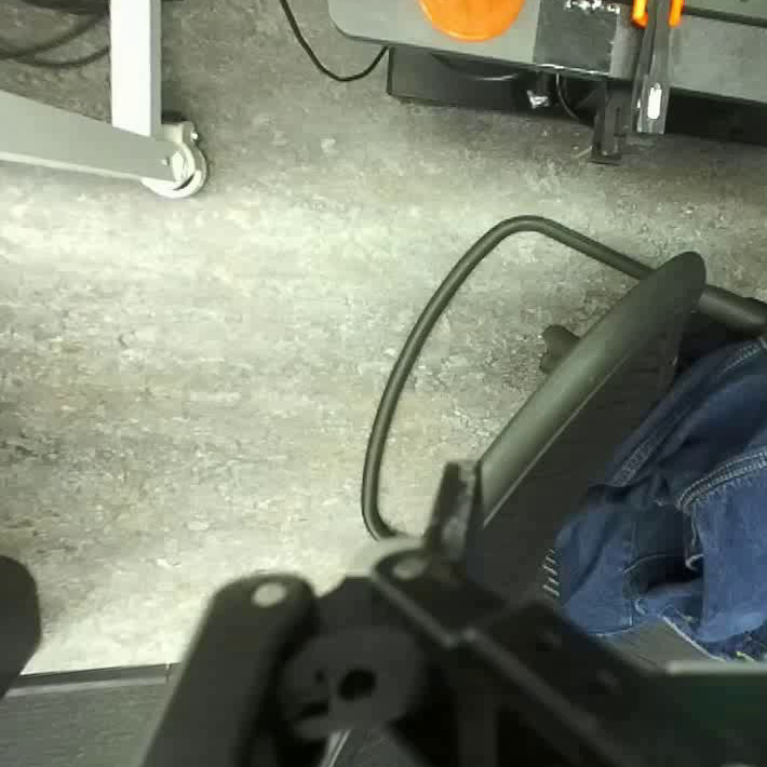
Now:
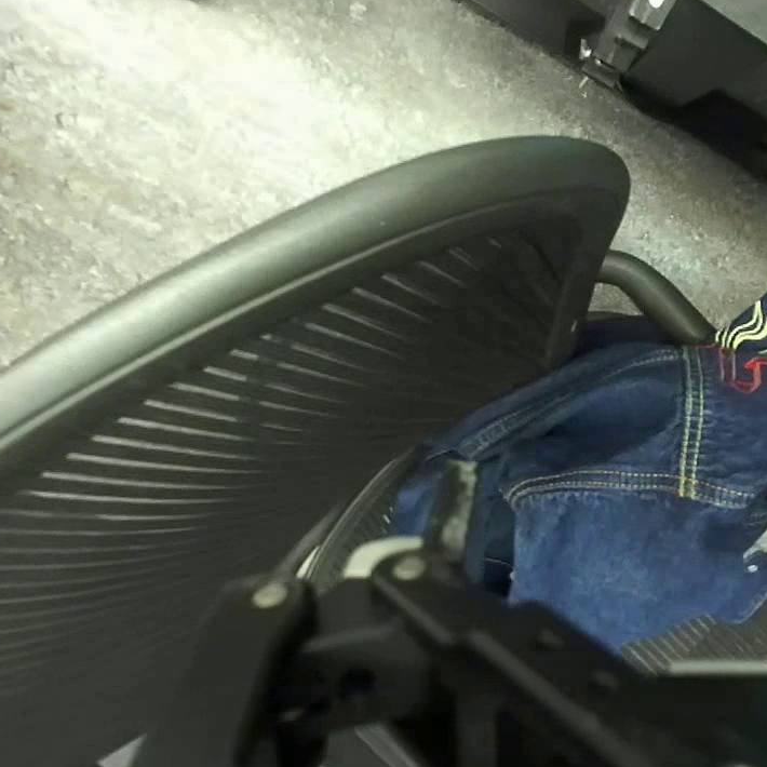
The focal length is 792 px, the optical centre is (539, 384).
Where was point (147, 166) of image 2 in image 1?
[208, 349]
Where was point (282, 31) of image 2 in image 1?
[274, 190]
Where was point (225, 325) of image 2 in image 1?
[522, 482]
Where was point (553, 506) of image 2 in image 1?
[717, 499]
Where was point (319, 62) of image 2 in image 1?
[314, 202]
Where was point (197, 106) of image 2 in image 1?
[228, 282]
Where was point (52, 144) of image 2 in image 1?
[124, 363]
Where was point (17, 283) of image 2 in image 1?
[142, 490]
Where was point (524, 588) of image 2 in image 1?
[718, 568]
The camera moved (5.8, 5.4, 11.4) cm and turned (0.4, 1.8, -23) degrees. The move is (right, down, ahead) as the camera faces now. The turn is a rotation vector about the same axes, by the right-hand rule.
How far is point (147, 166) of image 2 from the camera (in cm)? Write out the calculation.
Match in image 1: (208, 349)
Lens distortion: small
With the camera's turn undone = (208, 349) rotated by (-0.4, -1.8, 23) degrees = (219, 221)
Shift in x = 219 - 147 = 72 px
Pixels from centre = 219 - 539 = -320 px
Depth = (focal length * move right - pixels from centre * move ahead) / shift = (792 * 5.8 - (-320) * 11.4) / 72 = (4593.6 - (-3648)) / 72 = 8241.6 / 72 = 114.5 cm
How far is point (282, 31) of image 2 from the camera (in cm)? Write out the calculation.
Match in image 1: (274, 190)
Lens distortion: small
With the camera's turn undone = (274, 190) rotated by (-0.4, -1.8, 23) degrees = (344, 100)
Shift in y = 100 - 31 = 69 px
Pixels from centre = 100 - 384 = -284 px
Depth = (focal length * move down - pixels from centre * move ahead) / shift = (792 * 5.4 - (-284) * 11.4) / 69 = (4276.8 - (-3237.6)) / 69 = 7514.4 / 69 = 108.9 cm
